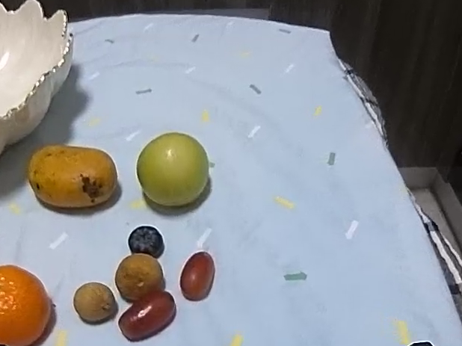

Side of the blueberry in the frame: left.
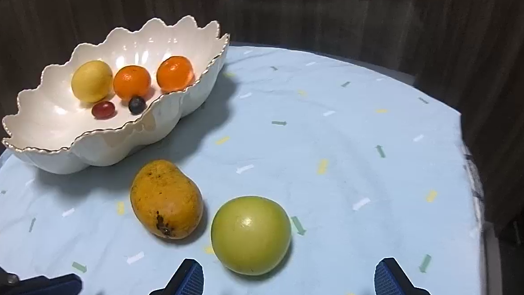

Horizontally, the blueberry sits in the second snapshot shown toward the left.
